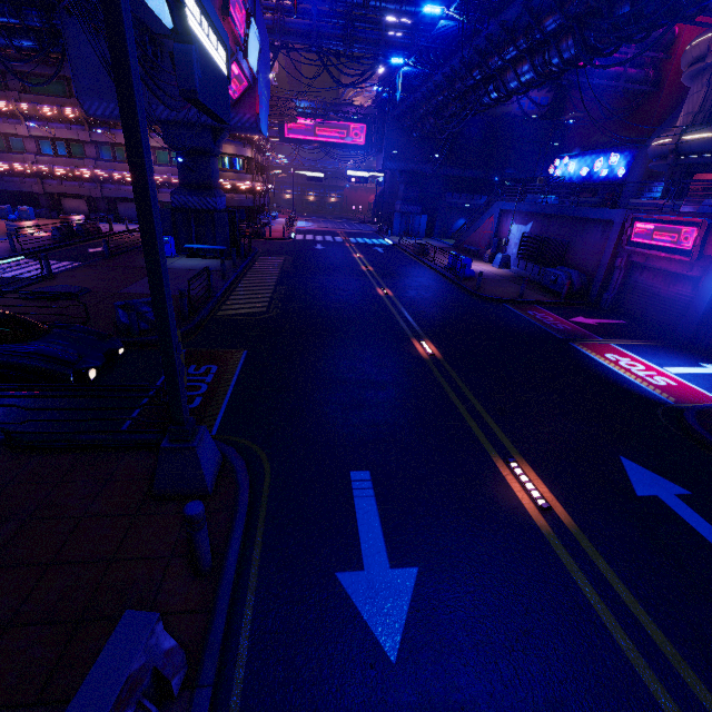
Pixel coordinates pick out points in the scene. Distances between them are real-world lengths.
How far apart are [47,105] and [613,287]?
45510 millimetres

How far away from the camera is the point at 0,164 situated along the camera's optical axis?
3194cm

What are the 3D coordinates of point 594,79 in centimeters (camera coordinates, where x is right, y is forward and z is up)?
(1926, 2873, 2231)

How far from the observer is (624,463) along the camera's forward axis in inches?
288

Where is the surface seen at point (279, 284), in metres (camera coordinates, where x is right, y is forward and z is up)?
(-4.00, 18.67, 3.76)

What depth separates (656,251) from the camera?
51.0ft

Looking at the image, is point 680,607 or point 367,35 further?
point 367,35

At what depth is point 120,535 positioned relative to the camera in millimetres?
4812

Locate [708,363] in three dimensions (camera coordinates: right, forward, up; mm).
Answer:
(12665, 12805, -260)

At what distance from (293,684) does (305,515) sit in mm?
2105

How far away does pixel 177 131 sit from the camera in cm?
2073

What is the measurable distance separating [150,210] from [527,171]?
48.4 m

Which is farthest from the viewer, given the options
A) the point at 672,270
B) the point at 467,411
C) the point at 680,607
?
the point at 672,270

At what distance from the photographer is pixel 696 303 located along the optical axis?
46.1 ft

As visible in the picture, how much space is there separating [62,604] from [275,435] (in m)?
3.86

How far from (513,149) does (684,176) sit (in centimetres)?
2430

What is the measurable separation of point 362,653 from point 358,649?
55mm

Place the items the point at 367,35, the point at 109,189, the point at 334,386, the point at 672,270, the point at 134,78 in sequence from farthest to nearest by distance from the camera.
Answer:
1. the point at 109,189
2. the point at 367,35
3. the point at 672,270
4. the point at 334,386
5. the point at 134,78

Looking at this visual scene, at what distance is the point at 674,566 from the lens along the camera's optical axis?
522 centimetres

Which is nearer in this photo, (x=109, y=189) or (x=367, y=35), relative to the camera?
(x=367, y=35)

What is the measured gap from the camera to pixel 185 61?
5.29 metres

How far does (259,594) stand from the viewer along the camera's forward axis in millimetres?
4438

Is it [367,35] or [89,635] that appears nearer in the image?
[89,635]
